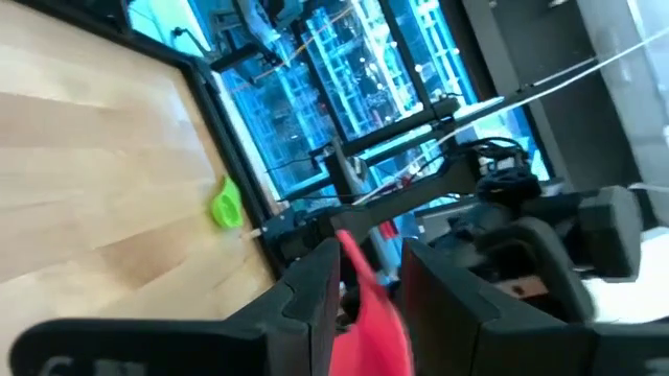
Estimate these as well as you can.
does the spot at pixel (577, 121) exceed 2 metres in distance from the camera
Yes or no? Yes.
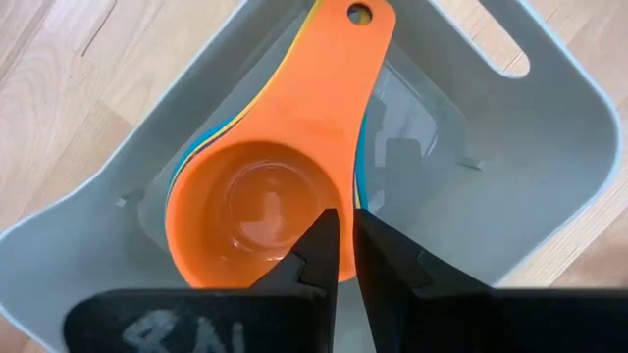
does the spot at pixel (412, 333) exceed 0.1 metres in distance from the camera
Yes or no? No.
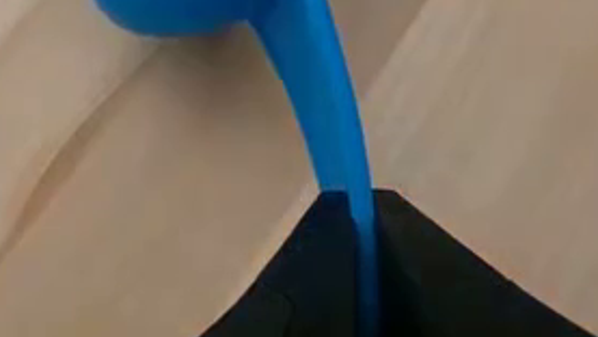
does the spot at pixel (458, 251) exceed 0.1 metres in distance from the camera
Yes or no? No.
